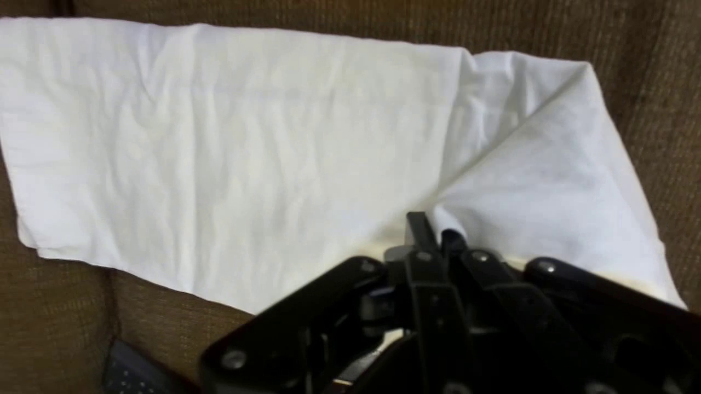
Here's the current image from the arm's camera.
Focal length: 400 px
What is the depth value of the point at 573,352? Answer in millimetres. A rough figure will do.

Approximately 78 mm

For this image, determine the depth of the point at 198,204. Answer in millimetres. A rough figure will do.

Approximately 270 mm

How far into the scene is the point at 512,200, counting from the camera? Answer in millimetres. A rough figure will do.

Approximately 175 mm

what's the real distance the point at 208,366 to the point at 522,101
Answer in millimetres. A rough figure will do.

Approximately 191 mm

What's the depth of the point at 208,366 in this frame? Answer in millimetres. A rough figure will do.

Approximately 80 mm

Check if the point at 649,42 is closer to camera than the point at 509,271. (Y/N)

N

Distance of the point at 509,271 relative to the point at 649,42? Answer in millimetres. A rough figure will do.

Approximately 152 mm

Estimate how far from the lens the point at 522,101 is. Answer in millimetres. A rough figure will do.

Approximately 207 mm

